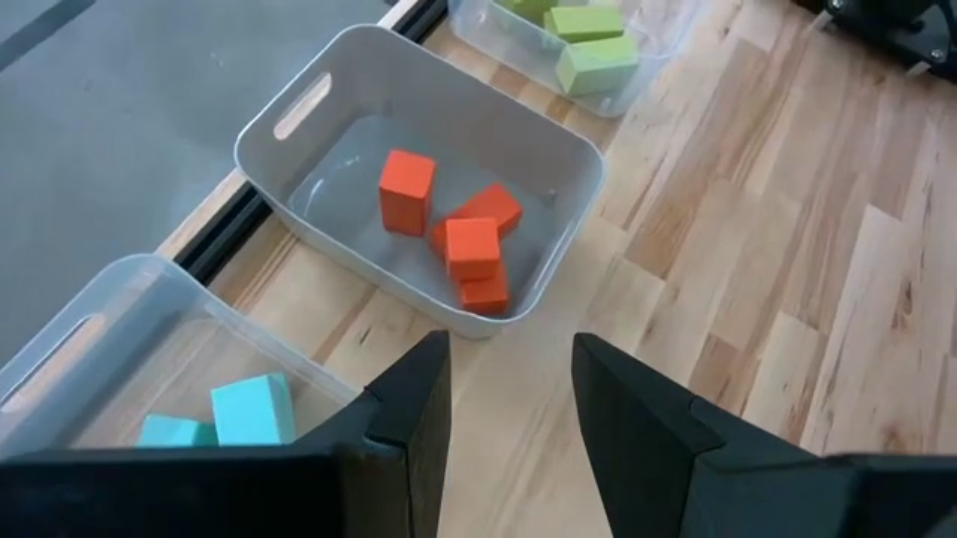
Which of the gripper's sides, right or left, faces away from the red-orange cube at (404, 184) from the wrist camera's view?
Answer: Right
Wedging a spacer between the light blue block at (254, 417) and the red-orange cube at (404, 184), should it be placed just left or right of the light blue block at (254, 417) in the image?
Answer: Right
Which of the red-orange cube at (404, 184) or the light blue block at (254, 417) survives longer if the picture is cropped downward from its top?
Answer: The light blue block
